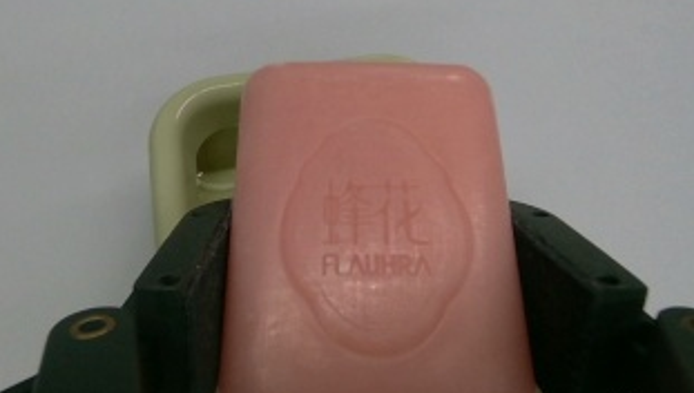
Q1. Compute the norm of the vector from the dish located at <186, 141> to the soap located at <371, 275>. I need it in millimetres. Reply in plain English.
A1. They're about 72 mm apart.

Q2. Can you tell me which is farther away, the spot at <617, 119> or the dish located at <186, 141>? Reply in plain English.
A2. The spot at <617, 119>, it's more distant.

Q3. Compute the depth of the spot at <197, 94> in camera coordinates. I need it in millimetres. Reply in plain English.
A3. It's 127 mm away.

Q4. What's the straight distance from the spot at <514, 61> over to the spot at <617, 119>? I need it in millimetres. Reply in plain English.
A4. Roughly 41 mm.

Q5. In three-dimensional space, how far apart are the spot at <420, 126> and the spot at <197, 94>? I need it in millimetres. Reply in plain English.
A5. Roughly 68 mm in a straight line.

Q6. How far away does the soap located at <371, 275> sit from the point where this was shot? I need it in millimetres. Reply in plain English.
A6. Approximately 77 mm.

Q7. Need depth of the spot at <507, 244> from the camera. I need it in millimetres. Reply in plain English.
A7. It's about 83 mm away.

